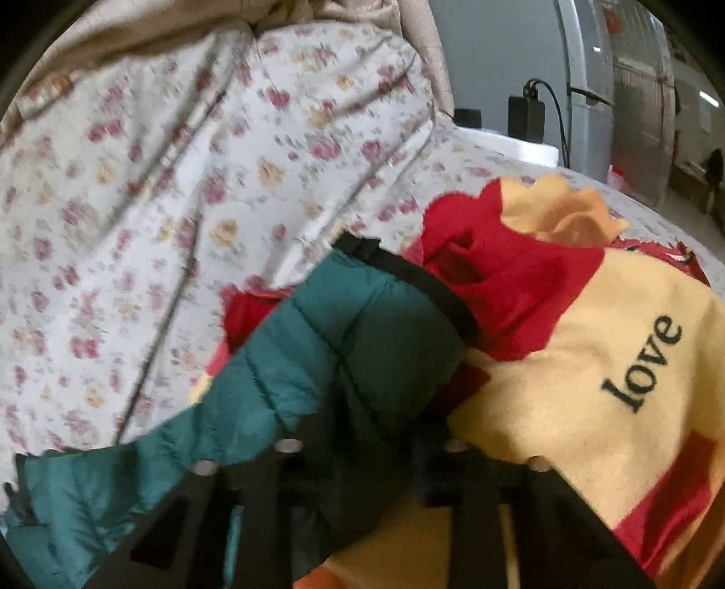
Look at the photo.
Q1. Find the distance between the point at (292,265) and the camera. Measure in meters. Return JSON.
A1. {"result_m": 0.233}

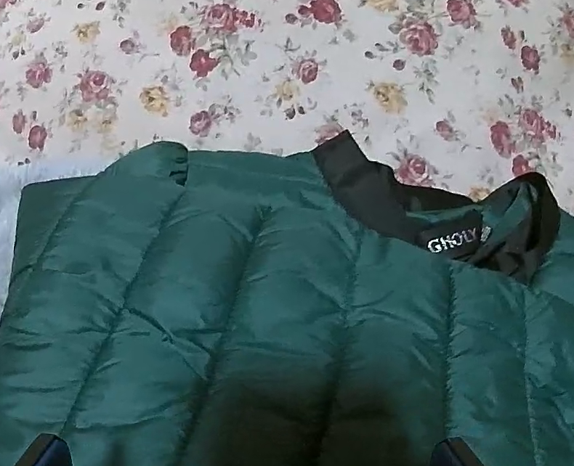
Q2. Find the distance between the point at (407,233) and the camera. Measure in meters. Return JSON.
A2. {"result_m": 0.258}

